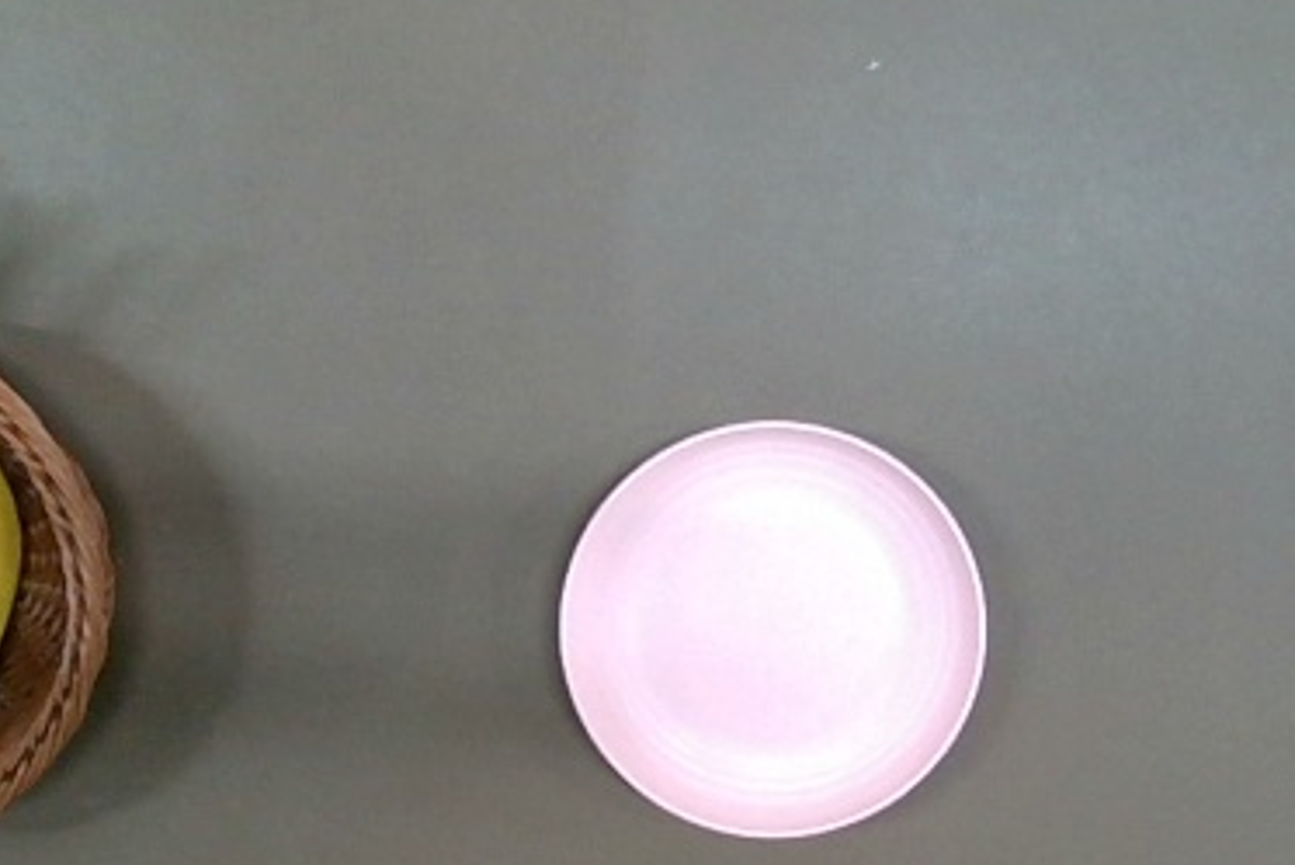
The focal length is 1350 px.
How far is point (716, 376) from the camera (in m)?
0.627
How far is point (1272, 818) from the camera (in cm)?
65.6
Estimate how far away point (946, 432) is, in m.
0.629
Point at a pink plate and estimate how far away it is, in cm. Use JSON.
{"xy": [772, 613], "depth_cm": 63.8}
